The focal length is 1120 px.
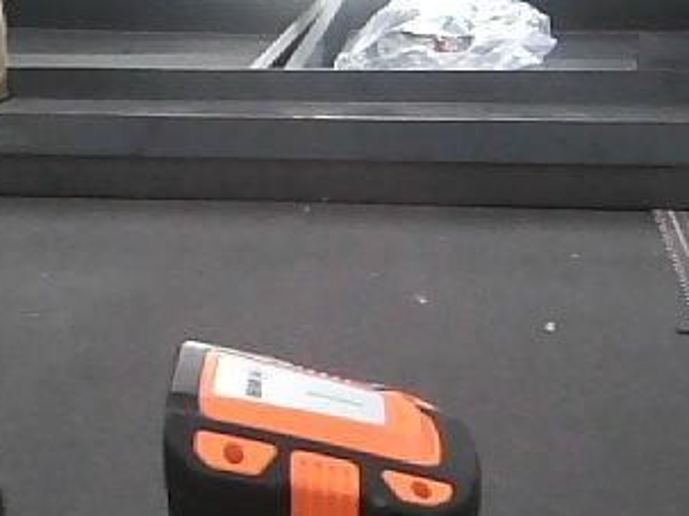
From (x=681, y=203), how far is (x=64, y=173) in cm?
52.3

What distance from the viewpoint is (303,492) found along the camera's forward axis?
1.093 ft

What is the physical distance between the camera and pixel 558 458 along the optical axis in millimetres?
621

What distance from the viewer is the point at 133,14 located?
187.6 centimetres

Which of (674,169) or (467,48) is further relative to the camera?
(467,48)

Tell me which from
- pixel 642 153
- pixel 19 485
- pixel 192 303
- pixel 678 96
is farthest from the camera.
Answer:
pixel 678 96

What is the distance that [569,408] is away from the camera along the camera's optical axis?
66.4 centimetres

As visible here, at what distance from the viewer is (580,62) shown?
65.93 inches

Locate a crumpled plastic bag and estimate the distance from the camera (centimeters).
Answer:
[440,30], 160.1 centimeters

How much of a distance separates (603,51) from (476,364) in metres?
1.169

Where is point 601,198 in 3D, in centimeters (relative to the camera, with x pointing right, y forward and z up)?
(21.2, 93.0, 4.9)

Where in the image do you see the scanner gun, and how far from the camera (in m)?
(319,508), 0.335 m

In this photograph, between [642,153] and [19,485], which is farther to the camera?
[642,153]

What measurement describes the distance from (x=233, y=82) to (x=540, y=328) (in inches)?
22.24

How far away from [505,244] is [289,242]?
0.169 m

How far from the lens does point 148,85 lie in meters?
1.215

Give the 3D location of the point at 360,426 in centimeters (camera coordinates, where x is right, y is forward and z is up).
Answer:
(0.5, 34.8, -5.2)

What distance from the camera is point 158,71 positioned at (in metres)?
1.210

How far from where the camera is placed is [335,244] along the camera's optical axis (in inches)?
34.74
